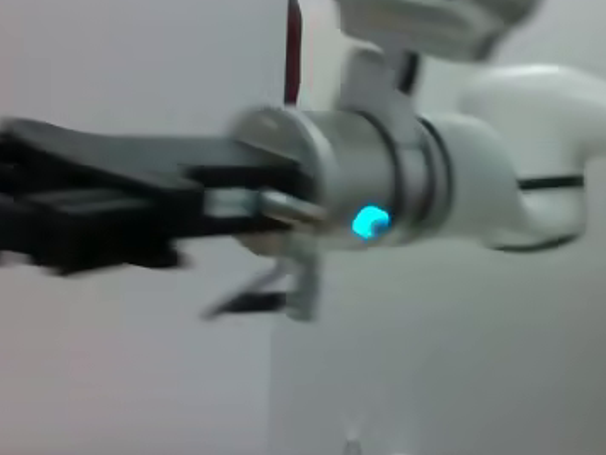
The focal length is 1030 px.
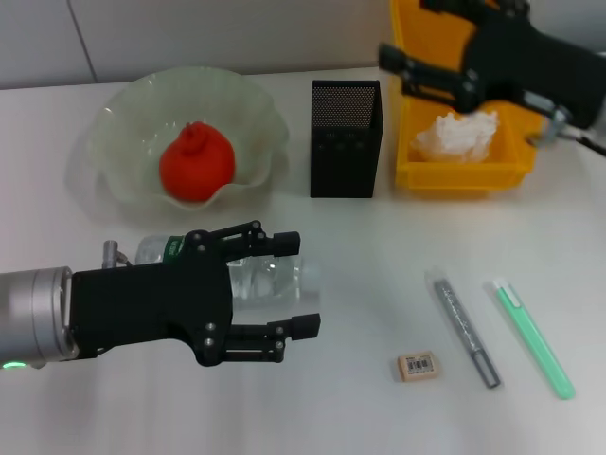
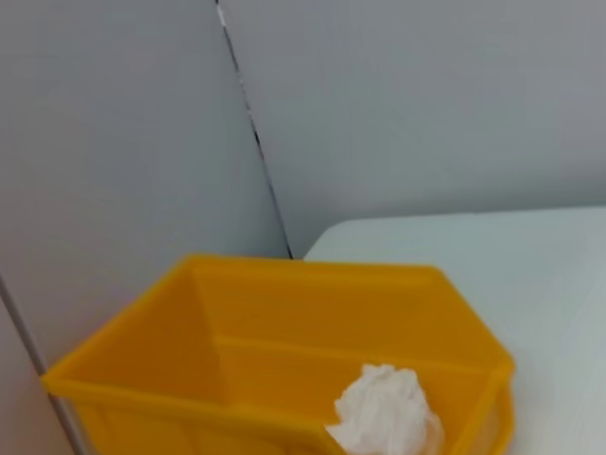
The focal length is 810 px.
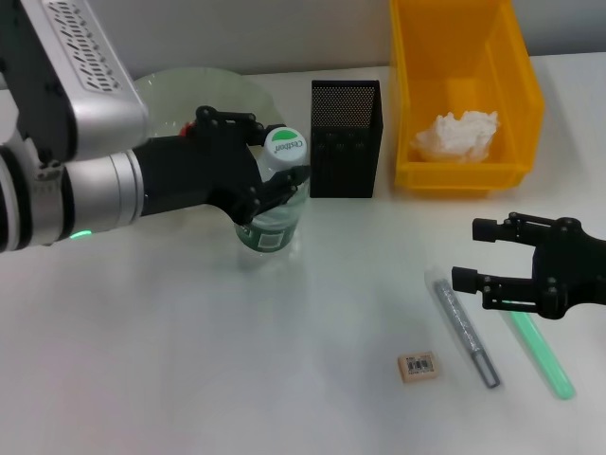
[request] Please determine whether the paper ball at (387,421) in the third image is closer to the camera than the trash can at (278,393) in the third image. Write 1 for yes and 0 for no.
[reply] 1
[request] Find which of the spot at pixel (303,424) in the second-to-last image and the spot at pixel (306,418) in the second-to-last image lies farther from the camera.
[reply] the spot at pixel (306,418) in the second-to-last image
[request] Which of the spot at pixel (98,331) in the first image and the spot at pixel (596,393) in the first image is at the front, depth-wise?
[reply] the spot at pixel (98,331) in the first image
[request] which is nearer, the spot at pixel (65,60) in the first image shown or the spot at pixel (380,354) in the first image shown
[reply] the spot at pixel (65,60) in the first image shown
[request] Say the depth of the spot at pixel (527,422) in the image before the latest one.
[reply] 0.5m
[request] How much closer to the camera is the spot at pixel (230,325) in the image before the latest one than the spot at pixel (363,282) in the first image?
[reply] 2.1m
